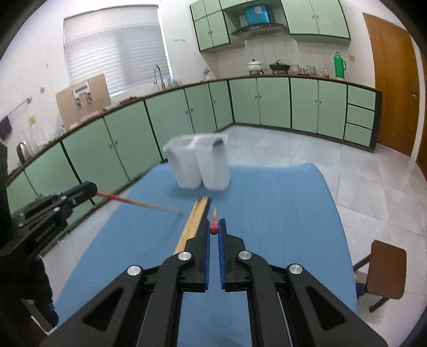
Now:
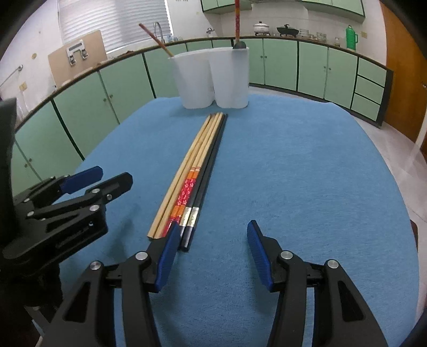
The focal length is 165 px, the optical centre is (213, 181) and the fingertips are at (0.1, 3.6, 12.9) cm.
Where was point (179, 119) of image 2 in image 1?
[174, 200]
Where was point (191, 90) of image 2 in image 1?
[184, 174]
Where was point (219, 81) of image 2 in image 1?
[204, 169]
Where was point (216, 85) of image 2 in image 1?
[202, 172]
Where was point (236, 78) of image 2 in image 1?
[217, 167]
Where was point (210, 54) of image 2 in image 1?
[196, 151]
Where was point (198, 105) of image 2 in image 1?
[190, 185]
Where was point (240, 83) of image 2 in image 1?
[221, 170]
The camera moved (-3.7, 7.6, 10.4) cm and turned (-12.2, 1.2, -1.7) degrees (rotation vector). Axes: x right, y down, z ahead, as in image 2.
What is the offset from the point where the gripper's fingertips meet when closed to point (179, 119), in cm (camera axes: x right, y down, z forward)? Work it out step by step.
Same point in image 1: (174, 200)
Lens distortion: too large to triangulate
Depth by eye ≈ 29.4 cm
Right of the camera ≈ -6.5 cm
Down from the camera ≈ -11.7 cm
From the fingertips = (right, down, depth) - fingertips = (-6.5, -11.7, 29.4) - (0.1, 3.6, 12.9) = (-6.6, -15.3, 16.5) cm
Between the fingers? no
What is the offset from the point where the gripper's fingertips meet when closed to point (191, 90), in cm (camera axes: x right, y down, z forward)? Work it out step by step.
Same point in image 1: (184, 174)
Lens distortion: too large to triangulate
Depth by eye ≈ 28.6 cm
Right of the camera ≈ -4.4 cm
Down from the camera ≈ -17.8 cm
From the fingertips = (right, down, depth) - fingertips = (-4.4, -17.8, 28.6) - (0.1, 3.6, 12.9) = (-4.5, -21.4, 15.7) cm
Between the fingers? no
